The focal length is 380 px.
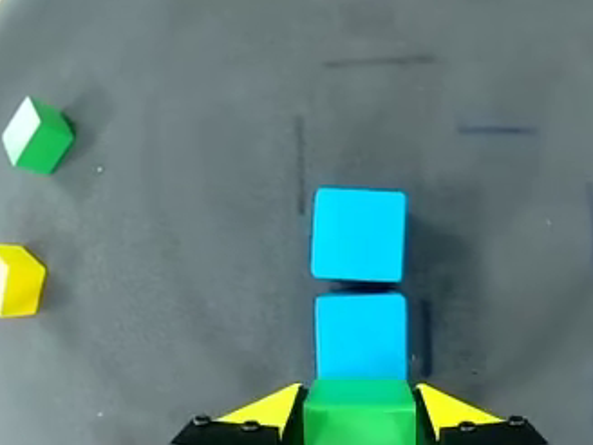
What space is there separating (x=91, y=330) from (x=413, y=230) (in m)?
0.168

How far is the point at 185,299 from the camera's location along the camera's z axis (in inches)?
6.50

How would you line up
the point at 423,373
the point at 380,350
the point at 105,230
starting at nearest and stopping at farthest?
the point at 380,350
the point at 423,373
the point at 105,230

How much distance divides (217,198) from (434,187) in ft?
0.304

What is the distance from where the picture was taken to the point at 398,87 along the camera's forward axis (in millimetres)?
156

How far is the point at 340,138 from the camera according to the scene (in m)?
0.159

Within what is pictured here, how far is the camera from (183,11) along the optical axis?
19.0cm

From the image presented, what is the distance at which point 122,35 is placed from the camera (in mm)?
199

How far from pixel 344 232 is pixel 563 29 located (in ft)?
0.514

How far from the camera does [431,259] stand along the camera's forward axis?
144mm

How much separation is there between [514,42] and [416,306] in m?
0.134

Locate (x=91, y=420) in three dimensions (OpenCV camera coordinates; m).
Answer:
(-0.122, 0.105, 0.171)

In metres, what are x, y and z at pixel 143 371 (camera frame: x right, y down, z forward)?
(-0.077, 0.069, 0.166)

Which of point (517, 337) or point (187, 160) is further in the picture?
point (187, 160)

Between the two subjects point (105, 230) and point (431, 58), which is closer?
point (431, 58)

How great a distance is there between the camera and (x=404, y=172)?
0.151 metres

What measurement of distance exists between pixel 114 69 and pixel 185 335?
0.506 feet

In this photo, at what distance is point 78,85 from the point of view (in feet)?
0.662

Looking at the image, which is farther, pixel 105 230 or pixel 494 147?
pixel 105 230

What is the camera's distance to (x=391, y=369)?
11.4 centimetres

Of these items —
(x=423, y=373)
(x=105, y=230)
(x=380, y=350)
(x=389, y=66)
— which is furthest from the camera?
(x=105, y=230)

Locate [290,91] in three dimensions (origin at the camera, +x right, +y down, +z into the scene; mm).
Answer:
(-5, -59, 167)

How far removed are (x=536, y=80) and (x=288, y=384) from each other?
176 mm
